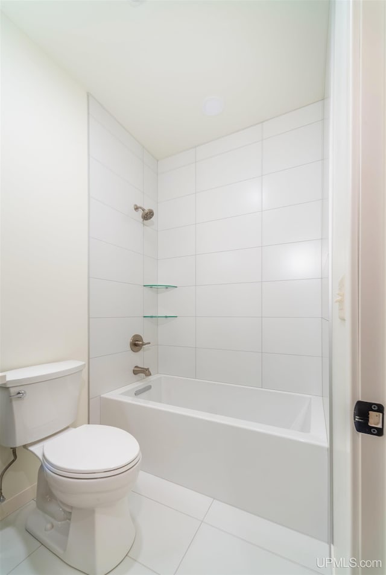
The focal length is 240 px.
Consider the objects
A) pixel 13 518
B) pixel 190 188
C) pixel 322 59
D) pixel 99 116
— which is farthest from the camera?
pixel 190 188

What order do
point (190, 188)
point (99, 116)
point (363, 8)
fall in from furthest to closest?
point (190, 188) > point (99, 116) > point (363, 8)

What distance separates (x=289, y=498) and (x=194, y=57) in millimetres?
2411

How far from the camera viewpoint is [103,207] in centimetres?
178

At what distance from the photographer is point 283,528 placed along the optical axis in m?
1.13

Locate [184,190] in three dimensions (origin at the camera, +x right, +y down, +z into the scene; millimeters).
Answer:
(-77, -912, 2262)

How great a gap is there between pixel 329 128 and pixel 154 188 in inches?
62.3

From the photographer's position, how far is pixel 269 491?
117 centimetres

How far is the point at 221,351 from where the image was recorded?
2.01 m

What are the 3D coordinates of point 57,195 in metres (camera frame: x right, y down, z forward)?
(-0.83, -0.56, 1.47)

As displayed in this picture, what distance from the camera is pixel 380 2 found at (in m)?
0.49

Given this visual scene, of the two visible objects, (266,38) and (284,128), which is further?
(284,128)

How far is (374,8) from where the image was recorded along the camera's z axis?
50 cm

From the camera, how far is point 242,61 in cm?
145

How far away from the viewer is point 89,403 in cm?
161

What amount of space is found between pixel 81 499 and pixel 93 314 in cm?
100

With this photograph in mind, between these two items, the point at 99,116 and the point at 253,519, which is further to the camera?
the point at 99,116

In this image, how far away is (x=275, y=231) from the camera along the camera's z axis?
72.7 inches

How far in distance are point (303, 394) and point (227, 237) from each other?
4.34 ft

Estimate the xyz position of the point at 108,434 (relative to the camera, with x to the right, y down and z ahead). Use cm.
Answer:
(-41, 71, 116)

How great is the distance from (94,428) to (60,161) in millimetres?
1564

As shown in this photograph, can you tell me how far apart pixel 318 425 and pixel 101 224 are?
185 centimetres

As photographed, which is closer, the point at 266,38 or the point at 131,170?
the point at 266,38
